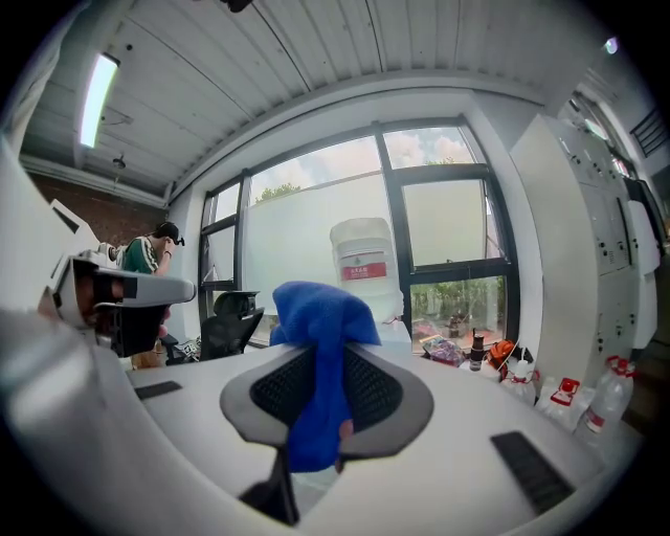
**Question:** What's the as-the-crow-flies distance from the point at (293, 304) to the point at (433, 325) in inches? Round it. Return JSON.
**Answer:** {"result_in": 58}

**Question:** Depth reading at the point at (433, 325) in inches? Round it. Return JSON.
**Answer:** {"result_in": 46}

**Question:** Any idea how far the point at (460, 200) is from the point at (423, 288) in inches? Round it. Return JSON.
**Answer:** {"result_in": 32}

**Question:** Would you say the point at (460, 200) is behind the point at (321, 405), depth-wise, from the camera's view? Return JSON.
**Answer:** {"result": true}

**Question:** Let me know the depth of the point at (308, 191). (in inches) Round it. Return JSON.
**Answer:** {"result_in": 59}

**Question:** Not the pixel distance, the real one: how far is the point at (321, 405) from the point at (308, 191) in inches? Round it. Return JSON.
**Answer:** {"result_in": 65}

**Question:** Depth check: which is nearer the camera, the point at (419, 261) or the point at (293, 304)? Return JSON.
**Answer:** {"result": "point at (293, 304)"}

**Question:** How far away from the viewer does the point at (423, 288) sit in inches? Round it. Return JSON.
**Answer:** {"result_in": 46}

